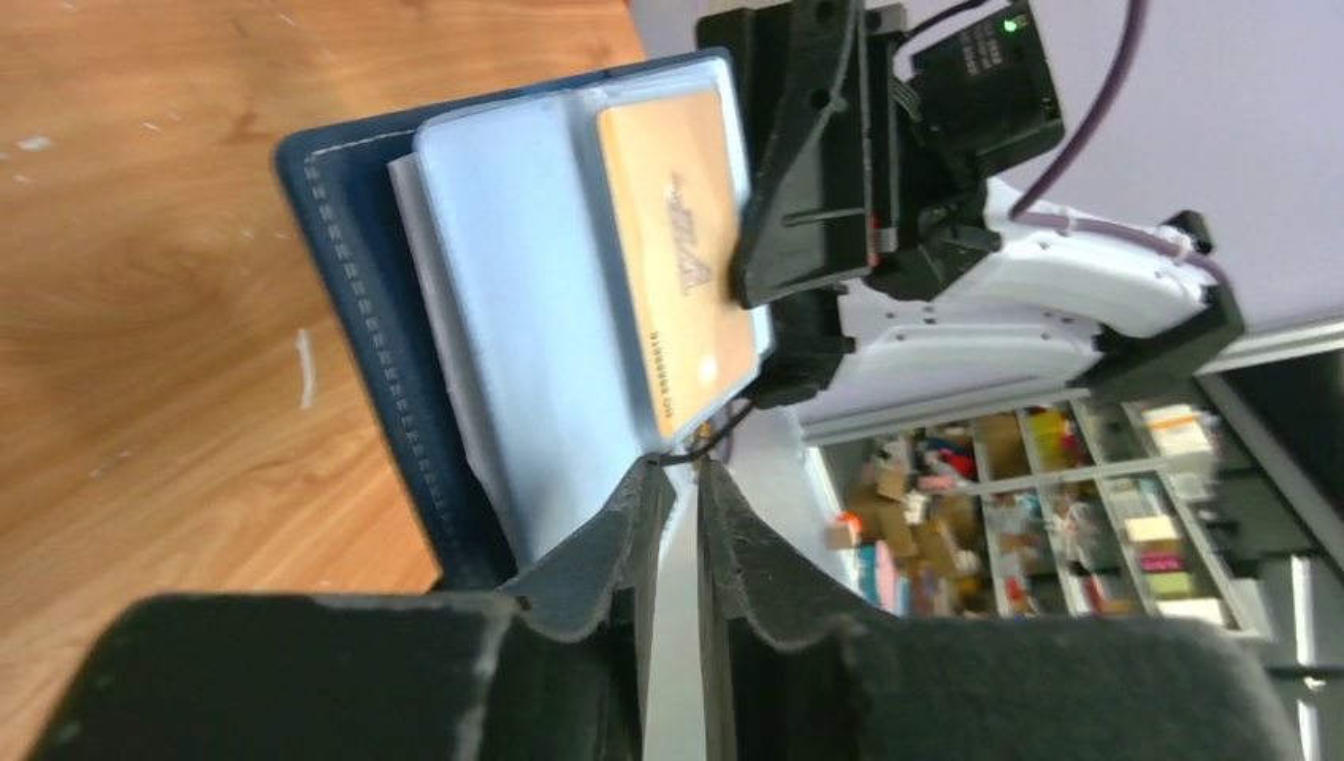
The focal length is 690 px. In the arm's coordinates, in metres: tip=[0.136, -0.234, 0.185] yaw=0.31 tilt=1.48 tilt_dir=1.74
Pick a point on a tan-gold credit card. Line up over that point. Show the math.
Tan-gold credit card: at (664, 135)
Spot straight below the gripper: (212, 567)
Gap right in the image ≈ -0.016 m, after correcting for the viewing angle (in raw pixels, the point is right of the landing spot)
Gap up in the image ≈ 0.084 m
Image right, in the arm's axes = (cos(yaw), sin(yaw)) = (cos(0.31), sin(0.31)) = (0.952, 0.305)
Image up, in the arm's axes = (-sin(yaw), cos(yaw)) = (-0.305, 0.952)
Move = gap right * image right + gap up * image up = -0.016 * (0.952, 0.305) + 0.084 * (-0.305, 0.952) = (-0.041, 0.075) m
Target = tip + move = (0.136, -0.234) + (-0.041, 0.075) = (0.095, -0.159) m
Length of the move = sqrt((-0.041)^2 + 0.075^2) = 0.085 m
Lined up to begin with (within 0.02 m)? 0.085 >= 0.02, so no
